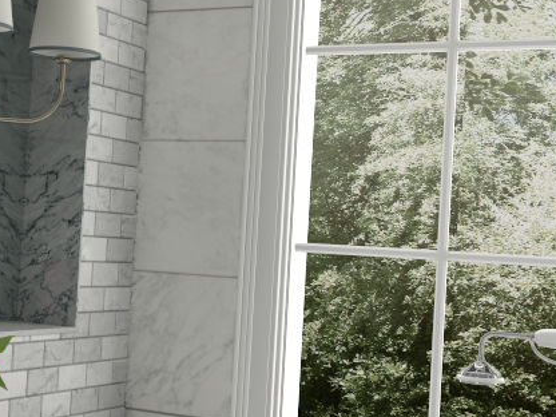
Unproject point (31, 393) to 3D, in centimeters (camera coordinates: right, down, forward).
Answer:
(-61, 46, 287)

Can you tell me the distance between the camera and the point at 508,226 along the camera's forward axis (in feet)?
26.4

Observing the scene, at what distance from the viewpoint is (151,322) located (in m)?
3.27

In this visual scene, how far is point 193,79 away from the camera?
3253mm

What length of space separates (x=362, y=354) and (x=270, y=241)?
538 centimetres

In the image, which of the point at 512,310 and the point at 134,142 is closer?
the point at 134,142

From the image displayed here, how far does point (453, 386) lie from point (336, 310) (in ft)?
3.19

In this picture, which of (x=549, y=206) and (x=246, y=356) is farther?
(x=549, y=206)

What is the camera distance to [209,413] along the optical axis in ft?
10.4

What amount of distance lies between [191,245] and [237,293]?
191mm

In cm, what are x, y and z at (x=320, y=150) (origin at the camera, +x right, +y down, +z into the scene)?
(30, -42, 860)

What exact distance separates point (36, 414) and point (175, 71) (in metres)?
1.02

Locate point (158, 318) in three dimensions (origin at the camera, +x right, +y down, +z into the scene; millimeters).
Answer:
(-331, 305, 3258)

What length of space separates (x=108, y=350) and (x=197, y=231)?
404mm

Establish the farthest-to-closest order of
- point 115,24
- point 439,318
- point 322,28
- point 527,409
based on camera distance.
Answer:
point 322,28
point 527,409
point 115,24
point 439,318

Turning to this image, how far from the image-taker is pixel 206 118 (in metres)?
3.23

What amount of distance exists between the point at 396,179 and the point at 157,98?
5198mm

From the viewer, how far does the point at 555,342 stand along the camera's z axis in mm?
2659

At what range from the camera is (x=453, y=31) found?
3.00m

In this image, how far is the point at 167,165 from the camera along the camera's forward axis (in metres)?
3.27

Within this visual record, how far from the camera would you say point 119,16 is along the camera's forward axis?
319 cm

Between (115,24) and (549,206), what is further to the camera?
(549,206)

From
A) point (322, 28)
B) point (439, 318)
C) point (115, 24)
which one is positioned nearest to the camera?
point (439, 318)
